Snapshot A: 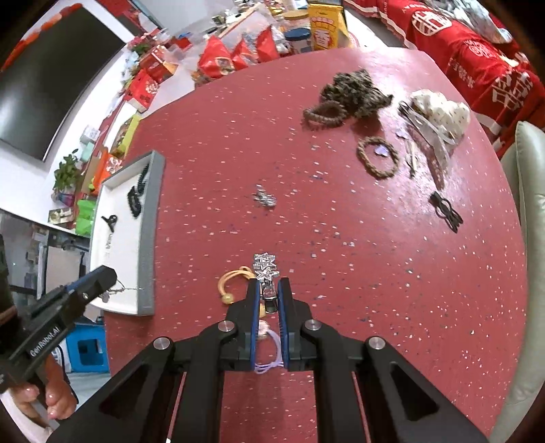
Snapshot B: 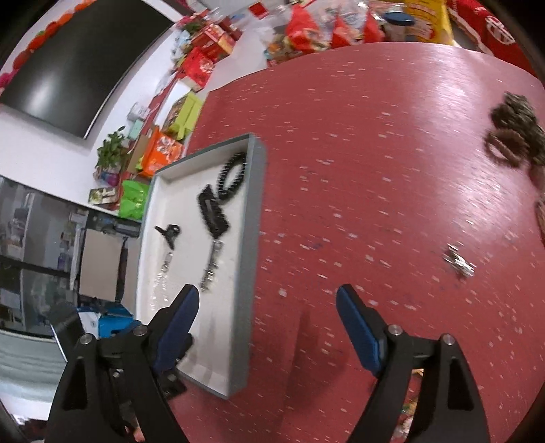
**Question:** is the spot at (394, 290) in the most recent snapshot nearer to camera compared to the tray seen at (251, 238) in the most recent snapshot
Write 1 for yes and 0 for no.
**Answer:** 1

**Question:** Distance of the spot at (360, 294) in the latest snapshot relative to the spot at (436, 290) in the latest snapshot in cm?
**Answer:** 6.9 centimeters

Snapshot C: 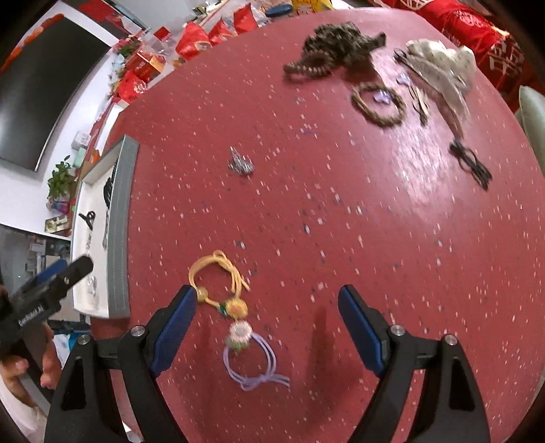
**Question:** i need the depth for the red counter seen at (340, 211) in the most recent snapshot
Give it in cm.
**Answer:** 15.6 centimeters

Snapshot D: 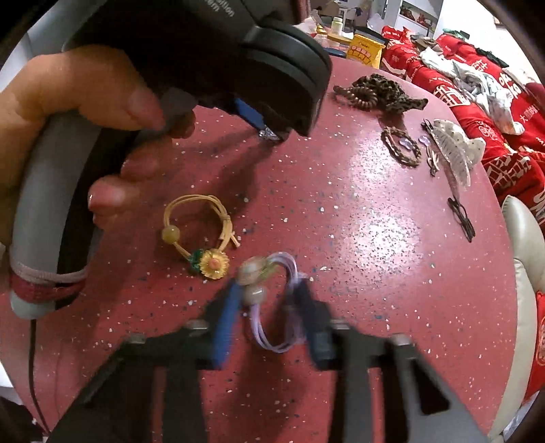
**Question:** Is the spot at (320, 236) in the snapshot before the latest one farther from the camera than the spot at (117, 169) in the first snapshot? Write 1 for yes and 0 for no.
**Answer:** 0

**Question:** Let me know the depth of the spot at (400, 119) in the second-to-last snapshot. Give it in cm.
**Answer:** 14.3 centimeters

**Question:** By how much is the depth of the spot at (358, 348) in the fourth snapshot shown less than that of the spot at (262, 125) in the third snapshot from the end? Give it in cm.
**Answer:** 20.4 centimeters

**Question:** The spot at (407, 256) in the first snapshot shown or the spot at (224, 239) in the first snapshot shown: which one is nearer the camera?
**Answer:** The spot at (407, 256) in the first snapshot shown

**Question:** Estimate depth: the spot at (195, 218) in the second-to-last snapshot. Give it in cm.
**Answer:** 20.8 centimeters

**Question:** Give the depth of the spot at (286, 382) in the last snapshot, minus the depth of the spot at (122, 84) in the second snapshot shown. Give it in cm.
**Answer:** -109.9 centimeters

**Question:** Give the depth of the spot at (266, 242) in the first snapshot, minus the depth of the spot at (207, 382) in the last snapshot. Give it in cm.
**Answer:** 14.3 centimeters

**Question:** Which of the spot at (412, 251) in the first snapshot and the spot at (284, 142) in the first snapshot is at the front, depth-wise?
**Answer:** The spot at (412, 251) in the first snapshot

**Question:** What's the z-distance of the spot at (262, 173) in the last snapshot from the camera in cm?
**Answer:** 16.7 centimeters

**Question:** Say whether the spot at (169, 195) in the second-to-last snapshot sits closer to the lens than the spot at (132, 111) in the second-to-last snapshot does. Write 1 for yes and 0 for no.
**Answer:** 1

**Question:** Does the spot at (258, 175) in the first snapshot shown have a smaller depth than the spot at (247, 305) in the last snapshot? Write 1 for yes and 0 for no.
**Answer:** 0

